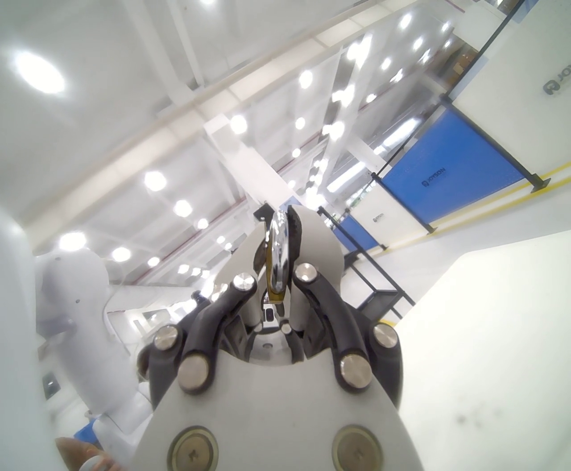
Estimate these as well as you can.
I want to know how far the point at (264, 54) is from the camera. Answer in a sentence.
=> Its depth is about 3.02 m.
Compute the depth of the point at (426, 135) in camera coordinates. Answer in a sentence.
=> The camera is 2.23 m from the point at (426, 135).
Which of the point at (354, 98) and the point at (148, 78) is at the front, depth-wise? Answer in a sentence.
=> The point at (148, 78) is nearer the lens.
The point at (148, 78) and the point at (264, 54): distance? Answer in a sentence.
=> It's about 1.63 m.
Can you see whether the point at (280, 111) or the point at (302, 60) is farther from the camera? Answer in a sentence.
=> I think the point at (280, 111).
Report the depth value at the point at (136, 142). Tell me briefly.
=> 2.71 m from the camera.
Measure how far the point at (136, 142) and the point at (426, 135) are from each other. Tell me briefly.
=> Roughly 3.47 m in a straight line.
